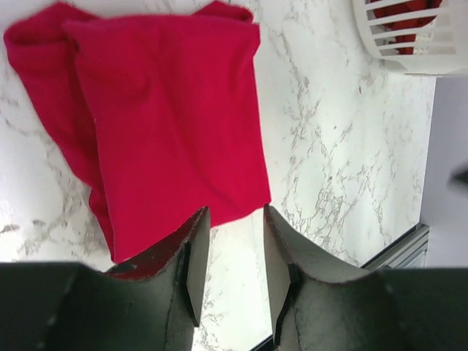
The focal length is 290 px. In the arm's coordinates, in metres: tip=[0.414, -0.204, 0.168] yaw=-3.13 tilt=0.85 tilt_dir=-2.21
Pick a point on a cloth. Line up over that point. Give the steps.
Cloth: at (143, 99)
Where the gripper would land: (152, 169)
Gap right in the picture ≈ -0.004 m
Gap up in the picture ≈ 0.061 m
Picture right, in the arm's axes = (cos(yaw), sin(yaw)) = (cos(-3.13), sin(-3.13)) = (-1.000, -0.012)
Picture up, in the arm's axes = (-sin(yaw), cos(yaw)) = (0.012, -1.000)
Move = gap right × picture right + gap up × picture up = -0.004 × (-1.000, -0.012) + 0.061 × (0.012, -1.000) = (0.005, -0.061) m
New position = tip + move = (0.414, -0.204) + (0.005, -0.061) = (0.419, -0.265) m
Distance to move = √(0.005² + (-0.061)²) = 0.061 m
Lined up already (within 0.02 m)? 0.061 ≥ 0.02, so no
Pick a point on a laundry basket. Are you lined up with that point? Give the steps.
Laundry basket: at (436, 51)
Where the gripper would land: (152, 169)
Gap right in the picture ≈ 0.344 m
Gap up in the picture ≈ 0.122 m
Picture right, in the arm's axes = (cos(yaw), sin(yaw)) = (cos(-3.13), sin(-3.13)) = (-1.000, -0.012)
Picture up, in the arm's axes = (-sin(yaw), cos(yaw)) = (0.012, -1.000)
Move = gap right × picture right + gap up × picture up = 0.344 × (-1.000, -0.012) + 0.122 × (0.012, -1.000) = (-0.343, -0.126) m
New position = tip + move = (0.414, -0.204) + (-0.343, -0.126) = (0.071, -0.330) m
Distance to move = √((-0.343)² + (-0.126)²) = 0.365 m
Lined up (within 0.02 m)? 0.365 ≥ 0.02, so no
